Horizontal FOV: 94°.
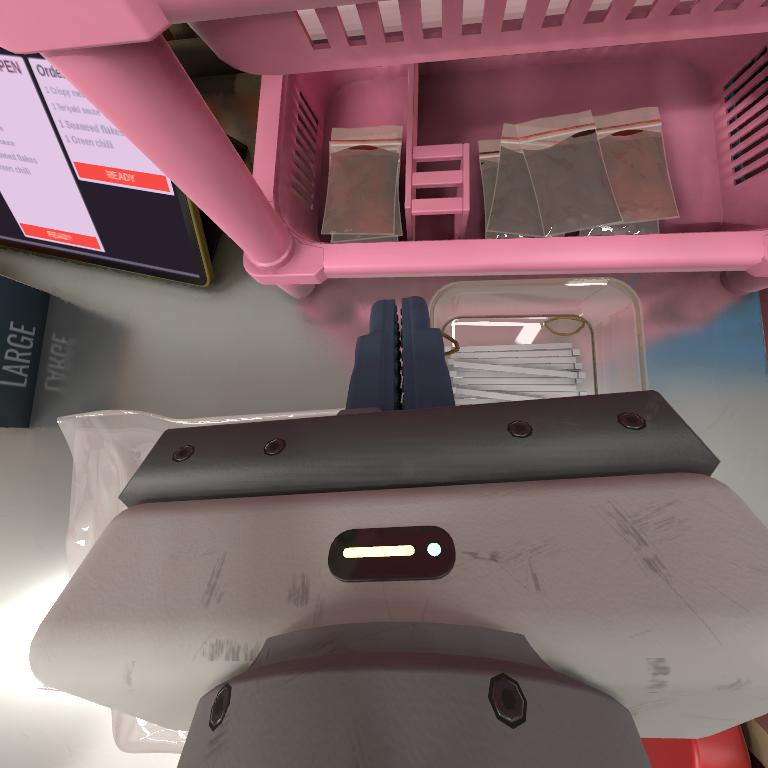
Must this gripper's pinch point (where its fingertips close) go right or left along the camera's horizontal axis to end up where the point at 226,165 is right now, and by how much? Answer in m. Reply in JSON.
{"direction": "left", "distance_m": 0.076}

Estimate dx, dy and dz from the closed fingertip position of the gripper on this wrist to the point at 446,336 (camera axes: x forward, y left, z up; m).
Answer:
(0.002, -0.021, -0.008)

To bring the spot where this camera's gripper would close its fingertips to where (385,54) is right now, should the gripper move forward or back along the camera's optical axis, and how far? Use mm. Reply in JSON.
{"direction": "back", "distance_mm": 35}

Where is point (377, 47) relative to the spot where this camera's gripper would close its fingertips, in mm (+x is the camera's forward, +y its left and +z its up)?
(-38, 10, 86)

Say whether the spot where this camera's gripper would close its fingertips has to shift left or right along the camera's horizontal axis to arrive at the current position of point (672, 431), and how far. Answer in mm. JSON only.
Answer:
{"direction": "right", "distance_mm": 45}

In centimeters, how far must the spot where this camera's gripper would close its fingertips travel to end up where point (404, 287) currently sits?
13.3

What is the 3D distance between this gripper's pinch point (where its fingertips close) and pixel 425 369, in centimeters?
5.7

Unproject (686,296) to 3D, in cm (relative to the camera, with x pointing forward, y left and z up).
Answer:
(26.0, -22.1, 6.4)

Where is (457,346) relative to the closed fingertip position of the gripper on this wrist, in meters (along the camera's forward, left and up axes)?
(0.000, -0.026, -0.013)

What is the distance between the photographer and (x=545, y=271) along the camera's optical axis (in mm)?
223

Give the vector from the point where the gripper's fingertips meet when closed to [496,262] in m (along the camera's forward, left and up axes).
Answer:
(0.057, -0.061, 0.044)

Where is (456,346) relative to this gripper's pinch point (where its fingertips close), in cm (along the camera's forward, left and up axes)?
(0.0, -2.5, -1.3)

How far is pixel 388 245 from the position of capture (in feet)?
0.744

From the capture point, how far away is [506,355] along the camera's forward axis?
26.3cm

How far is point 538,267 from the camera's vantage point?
218mm

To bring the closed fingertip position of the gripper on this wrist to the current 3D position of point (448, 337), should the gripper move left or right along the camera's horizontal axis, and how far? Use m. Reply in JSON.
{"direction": "right", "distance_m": 0.022}

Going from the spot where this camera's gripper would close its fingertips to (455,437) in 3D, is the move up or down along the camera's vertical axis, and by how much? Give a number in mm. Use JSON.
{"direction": "down", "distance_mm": 40}
